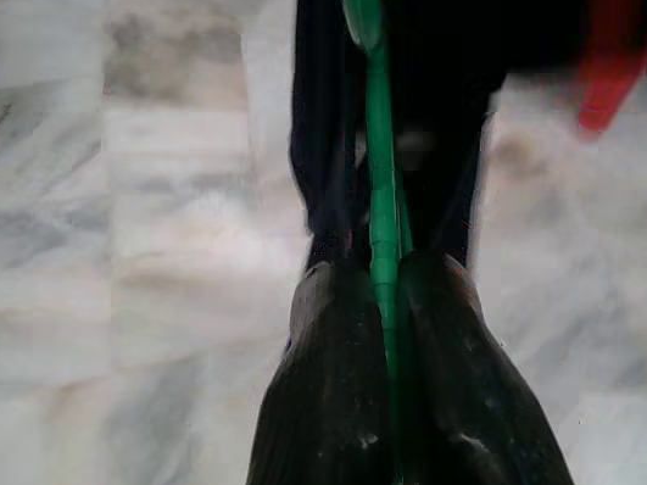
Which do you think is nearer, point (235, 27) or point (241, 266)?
point (241, 266)

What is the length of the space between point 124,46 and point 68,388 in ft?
2.413

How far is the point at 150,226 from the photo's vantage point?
946 mm

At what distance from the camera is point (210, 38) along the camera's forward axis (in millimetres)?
1131

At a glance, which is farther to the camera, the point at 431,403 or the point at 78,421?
the point at 78,421

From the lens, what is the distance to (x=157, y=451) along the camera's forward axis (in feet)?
2.607

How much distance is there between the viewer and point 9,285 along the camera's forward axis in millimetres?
912

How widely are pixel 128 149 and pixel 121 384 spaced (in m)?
0.463

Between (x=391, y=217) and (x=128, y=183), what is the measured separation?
3.181ft

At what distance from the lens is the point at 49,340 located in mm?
872

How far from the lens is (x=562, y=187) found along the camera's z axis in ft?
3.278

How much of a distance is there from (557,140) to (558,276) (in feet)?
1.043

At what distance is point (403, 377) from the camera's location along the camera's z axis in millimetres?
71

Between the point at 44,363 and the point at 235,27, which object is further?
the point at 235,27

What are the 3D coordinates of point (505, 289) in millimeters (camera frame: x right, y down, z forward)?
(343, 89, 909)

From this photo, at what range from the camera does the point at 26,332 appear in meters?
0.881

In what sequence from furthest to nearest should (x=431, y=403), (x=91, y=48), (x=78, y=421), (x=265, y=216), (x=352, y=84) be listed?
(x=91, y=48) > (x=265, y=216) > (x=78, y=421) > (x=352, y=84) > (x=431, y=403)

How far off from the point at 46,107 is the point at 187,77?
0.293 meters

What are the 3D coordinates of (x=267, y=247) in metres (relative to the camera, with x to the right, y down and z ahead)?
(-0.102, 0.011, 0.925)

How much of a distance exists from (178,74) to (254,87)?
168 millimetres

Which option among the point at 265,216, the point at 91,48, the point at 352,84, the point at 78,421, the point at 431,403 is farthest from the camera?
the point at 91,48

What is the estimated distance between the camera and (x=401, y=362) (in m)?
0.073

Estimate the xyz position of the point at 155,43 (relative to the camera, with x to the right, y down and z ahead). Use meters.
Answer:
(-0.375, -0.446, 1.128)
